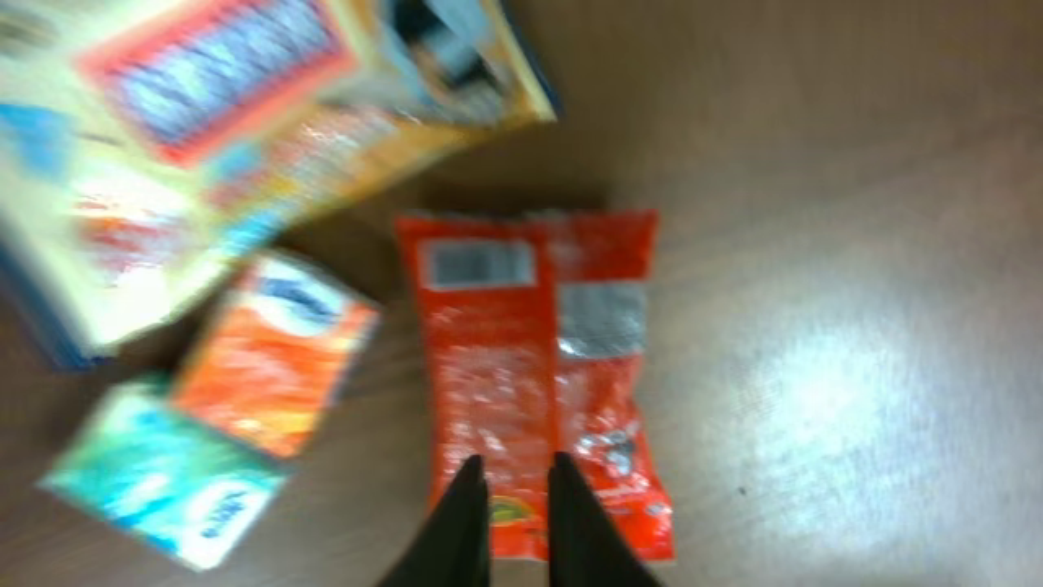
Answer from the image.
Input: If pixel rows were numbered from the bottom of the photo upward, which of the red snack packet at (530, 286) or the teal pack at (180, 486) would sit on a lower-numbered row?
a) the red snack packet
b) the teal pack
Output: b)
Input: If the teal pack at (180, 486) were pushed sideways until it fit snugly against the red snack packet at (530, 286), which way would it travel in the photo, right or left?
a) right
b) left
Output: a)
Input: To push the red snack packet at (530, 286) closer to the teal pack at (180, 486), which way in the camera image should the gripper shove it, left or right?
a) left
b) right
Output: a)
